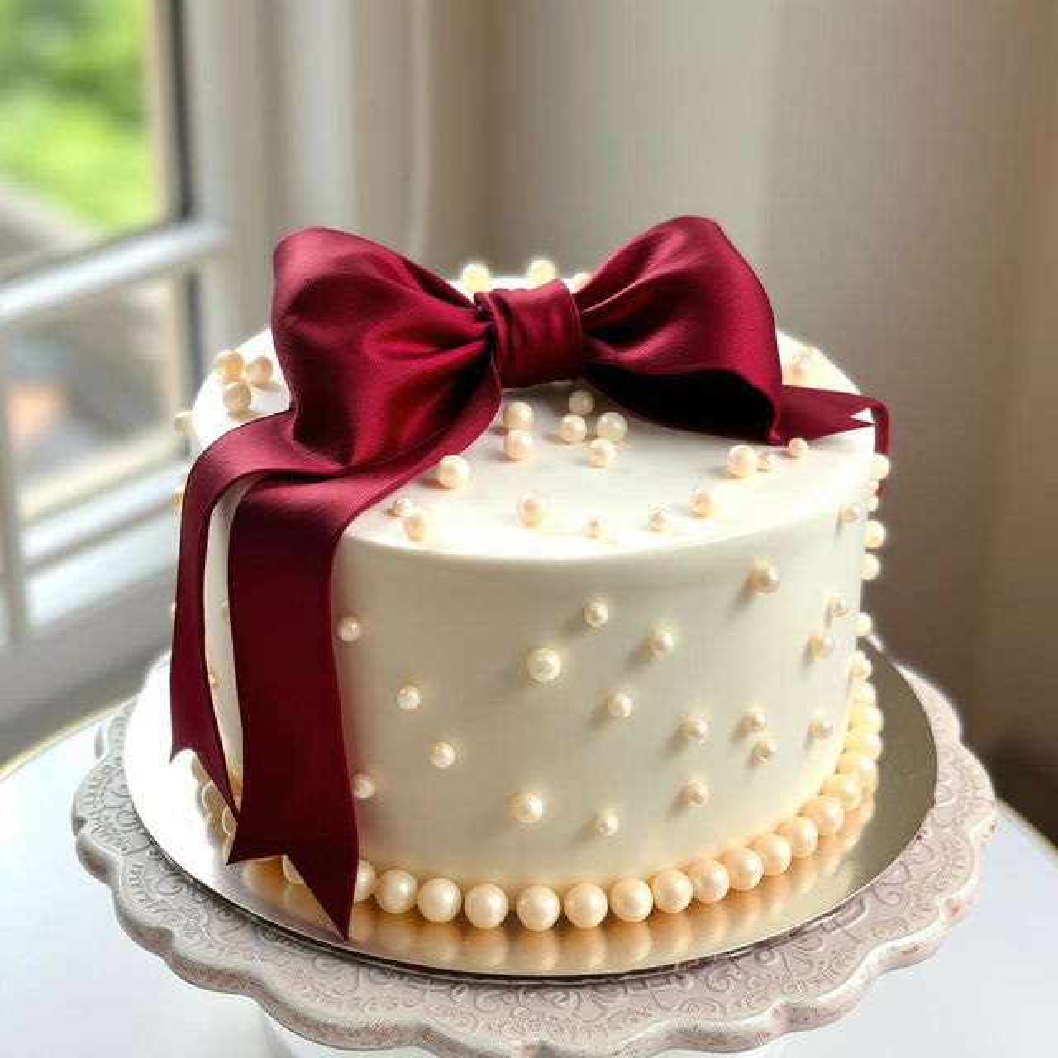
[request] I'd like the distance from the camera to the cake @ [576, 650]. Answer in mm. Roughly is fine. Answer in JSON.
[reply] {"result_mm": 754}
[request] Distance of the ribbon draped over cake @ [399, 425] from the lens? Answer in mm. Roughly is fine. Answer in JSON.
[reply] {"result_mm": 786}
[request] How far from the camera would you say the cake stand is? Answer in mm. Roughly is fine. Answer in JSON.
[reply] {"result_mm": 765}
[request] Distance, the cake stand @ [551, 1010] to the cake @ [576, 650]? Answer in mm. Roughly is fine. Answer in JSON.
[reply] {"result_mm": 104}
[request] In the actual world, the surface at [642, 794] is how far from the ribbon draped over cake @ [399, 425]? Answer in mm. Roughly is fine. Answer in JSON.
[reply] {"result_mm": 128}
[request] distance from camera to the surface at [789, 468]? Answer in mm. Roughly is fine. Answer in JSON.
[reply] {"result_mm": 793}
[request] At what distance from the camera does the surface at [642, 794] appear? Answer in mm. Roughly is fine. Answer in JSON.
[reply] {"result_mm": 780}
